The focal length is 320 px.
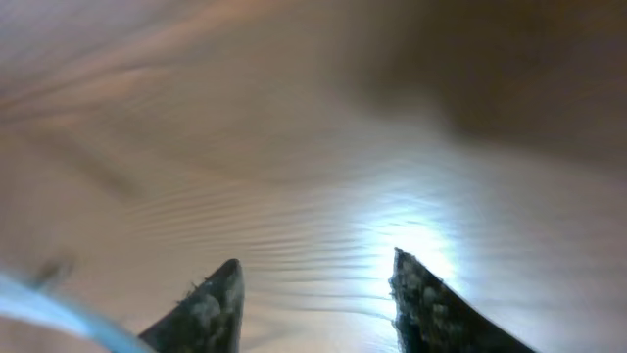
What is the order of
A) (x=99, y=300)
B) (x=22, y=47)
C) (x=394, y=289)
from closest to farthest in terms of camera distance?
1. (x=394, y=289)
2. (x=22, y=47)
3. (x=99, y=300)

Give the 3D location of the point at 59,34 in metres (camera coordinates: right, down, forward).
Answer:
(-0.219, -0.122, 0.274)

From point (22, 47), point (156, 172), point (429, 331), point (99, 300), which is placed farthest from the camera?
point (99, 300)

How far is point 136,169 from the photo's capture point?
264mm

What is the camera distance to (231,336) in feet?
0.276

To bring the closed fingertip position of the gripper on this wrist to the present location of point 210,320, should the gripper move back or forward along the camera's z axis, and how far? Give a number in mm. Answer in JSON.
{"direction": "back", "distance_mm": 30}

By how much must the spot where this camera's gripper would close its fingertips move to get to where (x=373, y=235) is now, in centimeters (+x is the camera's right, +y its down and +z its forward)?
(3.4, -0.2, 7.6)

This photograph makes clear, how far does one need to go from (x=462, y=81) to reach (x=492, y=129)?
0.93 inches

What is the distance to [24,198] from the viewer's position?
1.319 feet

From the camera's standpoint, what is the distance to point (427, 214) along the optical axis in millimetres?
154

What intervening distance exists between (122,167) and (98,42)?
101 millimetres

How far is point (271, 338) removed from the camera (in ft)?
0.758

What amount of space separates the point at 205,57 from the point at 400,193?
0.144 metres

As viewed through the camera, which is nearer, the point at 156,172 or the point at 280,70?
the point at 280,70

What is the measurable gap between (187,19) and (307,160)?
11.8cm

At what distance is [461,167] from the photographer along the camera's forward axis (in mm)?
141

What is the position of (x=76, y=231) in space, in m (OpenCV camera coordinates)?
(-0.260, 0.063, 0.350)

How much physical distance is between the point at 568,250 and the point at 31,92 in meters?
0.453

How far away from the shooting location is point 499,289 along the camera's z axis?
145 mm

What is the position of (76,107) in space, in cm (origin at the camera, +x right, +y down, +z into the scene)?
(-21.3, -6.2, 28.8)

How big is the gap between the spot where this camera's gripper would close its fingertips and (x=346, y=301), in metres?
0.106

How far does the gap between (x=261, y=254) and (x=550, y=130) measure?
0.566 feet

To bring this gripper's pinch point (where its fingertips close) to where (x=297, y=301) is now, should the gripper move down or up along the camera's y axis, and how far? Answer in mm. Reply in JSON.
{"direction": "down", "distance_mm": 48}

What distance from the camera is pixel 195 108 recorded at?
0.700 feet

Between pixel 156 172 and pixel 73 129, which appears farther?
pixel 73 129

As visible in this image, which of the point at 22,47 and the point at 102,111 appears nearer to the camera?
the point at 102,111

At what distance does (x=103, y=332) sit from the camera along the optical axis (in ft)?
1.250
